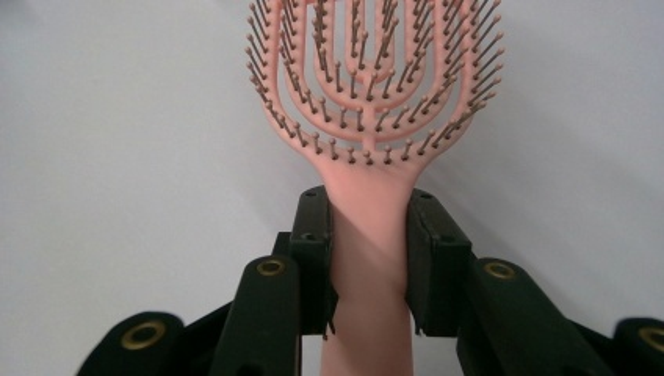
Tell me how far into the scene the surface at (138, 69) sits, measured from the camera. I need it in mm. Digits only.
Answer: 219
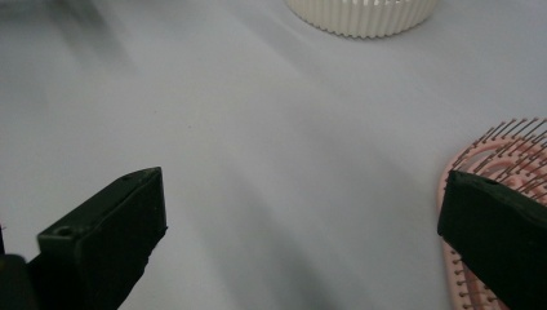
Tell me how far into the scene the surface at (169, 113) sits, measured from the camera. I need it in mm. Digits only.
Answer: 213
